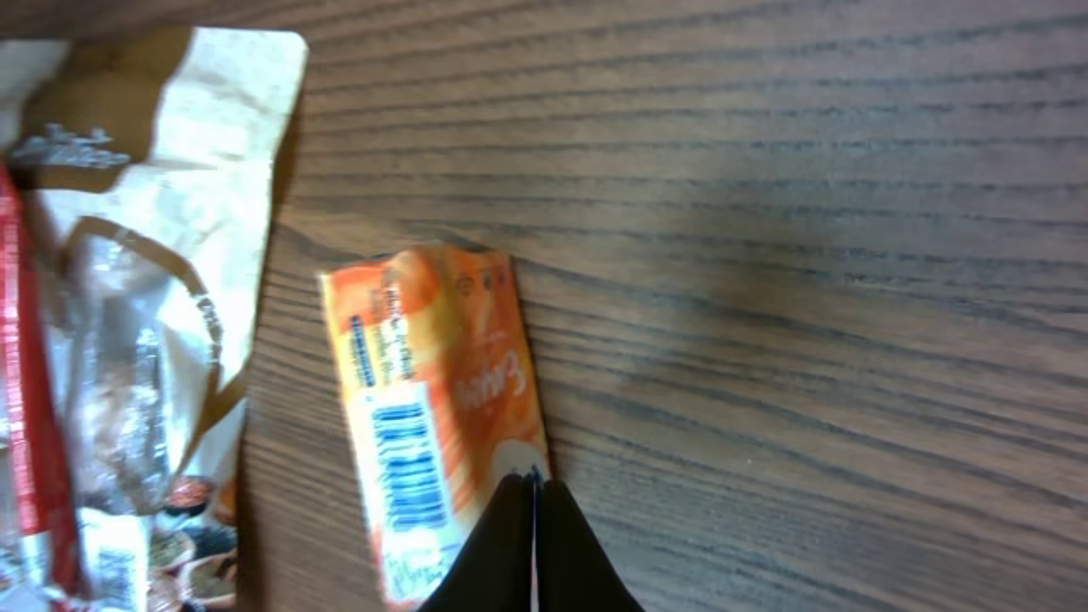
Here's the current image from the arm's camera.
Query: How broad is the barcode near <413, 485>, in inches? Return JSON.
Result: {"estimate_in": 0.5}
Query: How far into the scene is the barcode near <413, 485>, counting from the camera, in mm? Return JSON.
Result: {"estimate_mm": 114}
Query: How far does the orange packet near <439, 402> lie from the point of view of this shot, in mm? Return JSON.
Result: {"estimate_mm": 114}
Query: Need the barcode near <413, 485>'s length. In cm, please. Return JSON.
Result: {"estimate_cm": 2.6}
